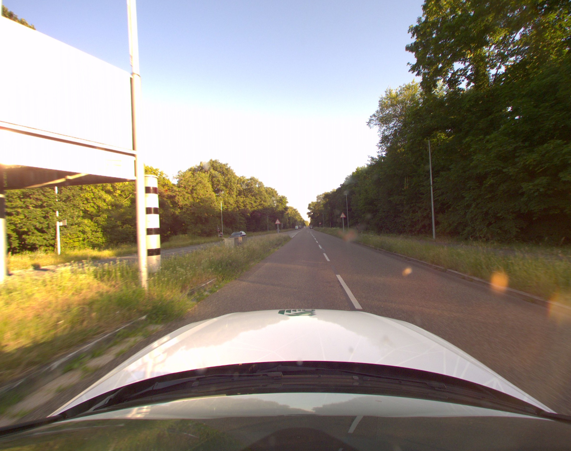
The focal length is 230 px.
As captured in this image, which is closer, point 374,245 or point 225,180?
point 374,245

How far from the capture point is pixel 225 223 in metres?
66.5

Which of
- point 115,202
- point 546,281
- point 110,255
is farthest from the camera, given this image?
point 115,202

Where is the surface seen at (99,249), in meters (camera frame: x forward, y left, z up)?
(25.24, 20.14, -2.56)

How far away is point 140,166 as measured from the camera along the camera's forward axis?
4.69 m

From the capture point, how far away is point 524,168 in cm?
993

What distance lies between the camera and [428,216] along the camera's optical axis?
1873 centimetres

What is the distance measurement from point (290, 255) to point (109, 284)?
26.4 ft

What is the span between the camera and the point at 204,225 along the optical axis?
5487 cm

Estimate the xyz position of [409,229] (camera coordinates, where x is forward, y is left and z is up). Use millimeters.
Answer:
(21825, -12219, -435)

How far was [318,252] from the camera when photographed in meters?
13.7

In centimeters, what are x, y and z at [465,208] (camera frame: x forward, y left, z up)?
(1385, -1142, 106)

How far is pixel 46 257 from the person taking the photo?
19.6 meters

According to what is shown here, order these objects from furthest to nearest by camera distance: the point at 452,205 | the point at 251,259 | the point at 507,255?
the point at 452,205 > the point at 251,259 > the point at 507,255

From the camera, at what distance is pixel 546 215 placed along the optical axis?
458 inches

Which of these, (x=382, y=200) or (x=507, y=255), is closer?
(x=507, y=255)

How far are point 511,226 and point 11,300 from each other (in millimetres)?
18180

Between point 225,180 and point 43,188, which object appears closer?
point 43,188

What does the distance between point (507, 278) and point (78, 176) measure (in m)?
9.87

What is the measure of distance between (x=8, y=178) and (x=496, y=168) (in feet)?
57.0

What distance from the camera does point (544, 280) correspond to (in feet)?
14.9

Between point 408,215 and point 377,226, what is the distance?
7388 mm

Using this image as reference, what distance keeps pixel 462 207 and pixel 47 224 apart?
3299 cm
